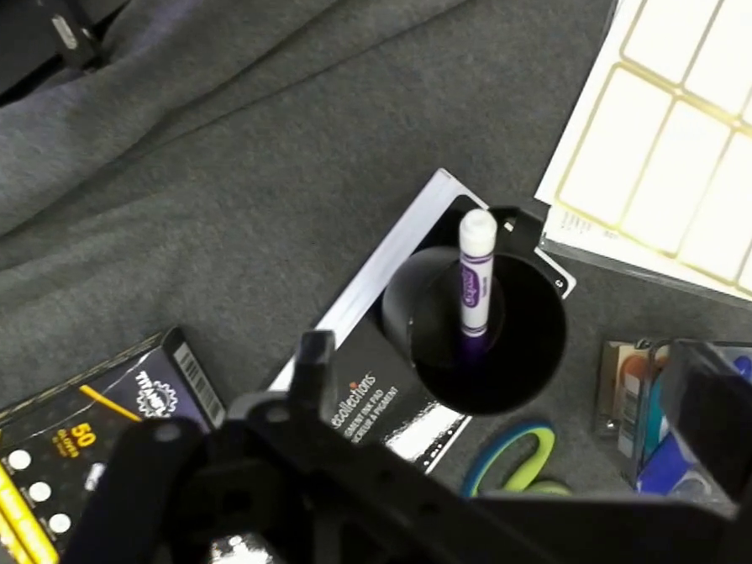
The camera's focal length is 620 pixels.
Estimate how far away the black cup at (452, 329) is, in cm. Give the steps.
True size ~ 10.5 cm
Edges: (383, 323), (564, 340)
Apparent size = sqrt((564 - 383)**2 + (340 - 323)**2) = 182 px
Depth = focal length * true size / apparent size = 620 * 10.5 / 182 = 35.8 cm
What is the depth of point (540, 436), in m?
0.440
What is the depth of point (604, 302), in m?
0.448
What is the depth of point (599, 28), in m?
0.427
